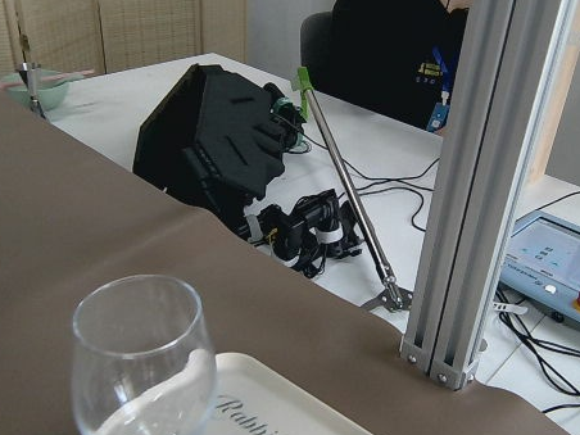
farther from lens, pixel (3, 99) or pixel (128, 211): pixel (3, 99)
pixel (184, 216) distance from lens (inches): 29.8
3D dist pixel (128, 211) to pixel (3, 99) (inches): 18.2
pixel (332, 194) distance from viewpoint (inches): 32.6
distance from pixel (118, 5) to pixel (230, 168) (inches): 58.7
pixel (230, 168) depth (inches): 33.7
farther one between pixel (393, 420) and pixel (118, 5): pixel (118, 5)
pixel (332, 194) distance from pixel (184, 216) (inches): 8.2
